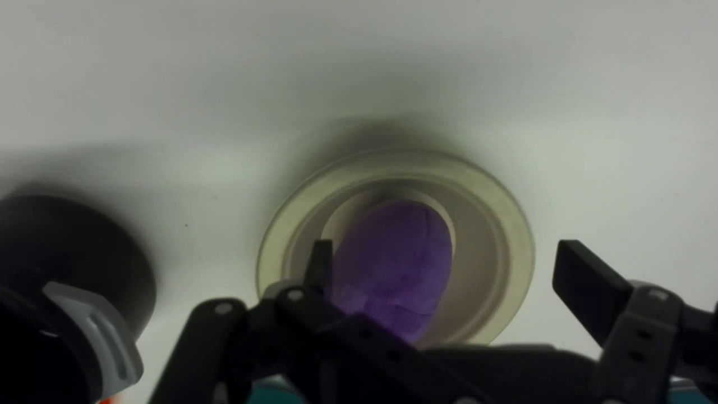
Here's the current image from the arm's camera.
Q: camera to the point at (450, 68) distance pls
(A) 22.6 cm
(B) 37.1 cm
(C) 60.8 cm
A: A
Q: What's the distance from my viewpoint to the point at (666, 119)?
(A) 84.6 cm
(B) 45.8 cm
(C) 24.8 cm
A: C
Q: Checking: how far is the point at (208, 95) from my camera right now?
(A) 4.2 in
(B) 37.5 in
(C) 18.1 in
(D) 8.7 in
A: D
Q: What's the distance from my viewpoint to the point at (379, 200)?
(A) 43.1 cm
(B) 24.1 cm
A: B
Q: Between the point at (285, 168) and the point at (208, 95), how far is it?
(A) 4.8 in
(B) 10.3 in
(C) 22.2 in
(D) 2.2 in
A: D
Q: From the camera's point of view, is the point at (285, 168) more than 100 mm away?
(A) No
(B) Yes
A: B
